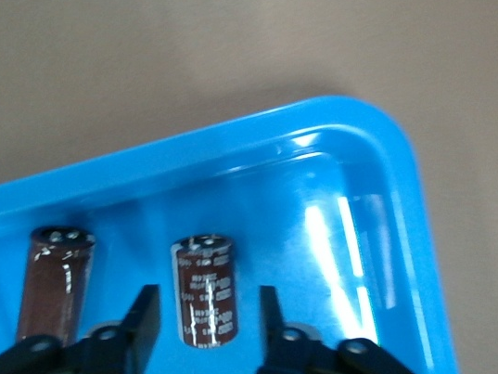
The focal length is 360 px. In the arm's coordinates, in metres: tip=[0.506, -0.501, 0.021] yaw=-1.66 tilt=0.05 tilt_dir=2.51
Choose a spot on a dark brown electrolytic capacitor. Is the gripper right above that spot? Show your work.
Dark brown electrolytic capacitor: at (61, 250)
Where the gripper would land: (207, 319)
Gap right in the picture ≈ -0.066 m
Gap up in the picture ≈ 0.033 m
Picture right, in the arm's axes = (cos(yaw), sin(yaw)) = (cos(-1.66), sin(-1.66)) = (-0.089, -0.996)
Picture up, in the arm's axes = (-sin(yaw), cos(yaw)) = (0.996, -0.089)
Move = gap right * picture right + gap up * picture up = -0.066 * (-0.089, -0.996) + 0.033 * (0.996, -0.089) = (0.039, 0.063) m
New position = tip + move = (0.506, -0.501) + (0.039, 0.063) = (0.545, -0.438) m
Distance to move = sqrt(0.039^2 + 0.063^2) = 0.074 m
Lined up (within 0.02 m)? 0.074 >= 0.02, so no
